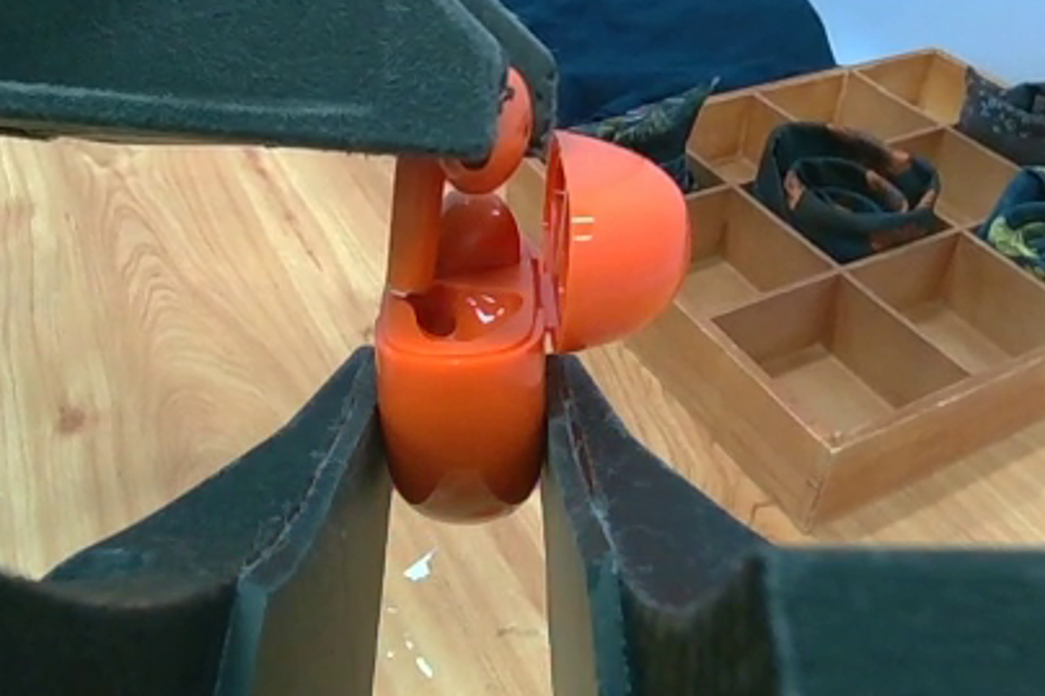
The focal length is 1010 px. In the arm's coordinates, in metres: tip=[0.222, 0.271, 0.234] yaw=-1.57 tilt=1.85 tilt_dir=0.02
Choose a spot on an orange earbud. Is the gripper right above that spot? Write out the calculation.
Orange earbud: at (477, 304)
Going straight down, the gripper lands at: (468, 376)
Offset right in the picture ≈ 0.000 m
Offset up in the picture ≈ -0.015 m, ignoring height (the point only appears above the landing spot because of the viewpoint)
Picture right, in the arm's axes = (cos(yaw), sin(yaw)) = (cos(-1.57), sin(-1.57)) = (0.001, -1.000)
Picture up, in the arm's axes = (-sin(yaw), cos(yaw)) = (1.000, 0.001)
Move = offset right × picture right + offset up × picture up = 0.000 × (0.001, -1.000) + (-0.015) × (1.000, 0.001) = (-0.015, 0.000) m
Goal = tip + move = (0.222, 0.271) + (-0.015, 0.000) = (0.207, 0.271) m
Length of the move = √((-0.015)² + 0.000²) = 0.015 m
Lined up (within 0.02 m)? 0.015 < 0.02, so yes
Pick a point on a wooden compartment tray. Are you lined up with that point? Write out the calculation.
Wooden compartment tray: at (844, 379)
Going straight down, the gripper lands at: (468, 376)
Offset right in the picture ≈ 0.185 m
Offset up in the picture ≈ 0.255 m
Picture right, in the arm's axes = (cos(yaw), sin(yaw)) = (cos(-1.57), sin(-1.57)) = (0.001, -1.000)
Picture up, in the arm's axes = (-sin(yaw), cos(yaw)) = (1.000, 0.001)
Move = offset right × picture right + offset up × picture up = 0.185 × (0.001, -1.000) + 0.255 × (1.000, 0.001) = (0.255, -0.185) m
Goal = tip + move = (0.222, 0.271) + (0.255, -0.185) = (0.477, 0.086) m
Length of the move = √(0.255² + (-0.185)²) = 0.315 m
Lined up (within 0.02 m)? 0.315 ≥ 0.02, so no
